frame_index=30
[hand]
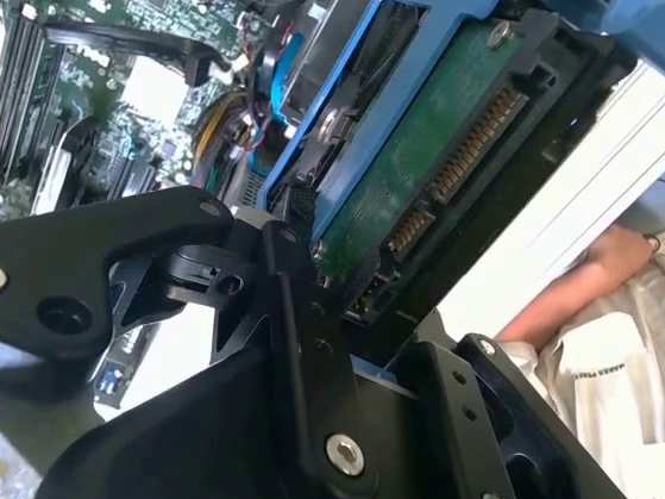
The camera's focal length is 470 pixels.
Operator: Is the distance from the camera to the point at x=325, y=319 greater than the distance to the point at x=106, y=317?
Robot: yep
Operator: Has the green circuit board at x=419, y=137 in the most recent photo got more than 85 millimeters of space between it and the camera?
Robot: yep
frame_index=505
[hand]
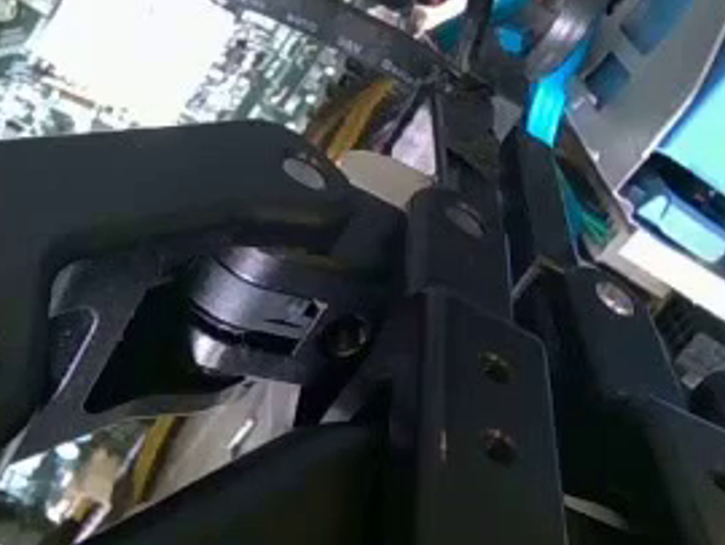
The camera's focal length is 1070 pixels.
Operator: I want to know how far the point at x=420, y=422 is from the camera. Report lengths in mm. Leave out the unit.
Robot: 83
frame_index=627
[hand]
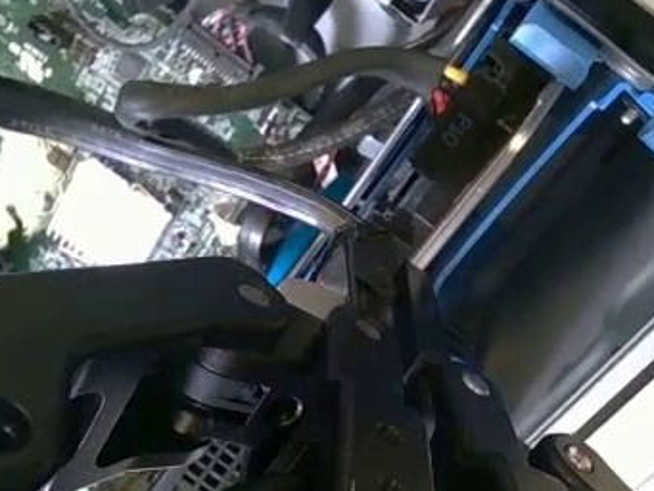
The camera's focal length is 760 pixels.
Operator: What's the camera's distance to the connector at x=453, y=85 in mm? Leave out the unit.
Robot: 156
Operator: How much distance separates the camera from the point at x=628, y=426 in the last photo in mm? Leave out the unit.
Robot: 339
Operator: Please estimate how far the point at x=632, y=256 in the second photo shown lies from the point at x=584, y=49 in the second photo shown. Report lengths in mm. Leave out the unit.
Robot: 52
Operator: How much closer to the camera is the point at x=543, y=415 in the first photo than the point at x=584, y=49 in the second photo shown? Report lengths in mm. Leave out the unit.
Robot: 128
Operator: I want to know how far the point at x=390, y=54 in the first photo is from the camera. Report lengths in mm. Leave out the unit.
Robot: 142
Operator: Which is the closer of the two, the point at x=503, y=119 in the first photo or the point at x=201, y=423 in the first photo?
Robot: point at x=201, y=423 in the first photo
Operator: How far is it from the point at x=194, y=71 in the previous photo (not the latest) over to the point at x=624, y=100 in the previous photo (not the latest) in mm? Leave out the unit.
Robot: 146
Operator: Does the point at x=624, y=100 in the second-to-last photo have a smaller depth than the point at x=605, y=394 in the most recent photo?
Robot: nope
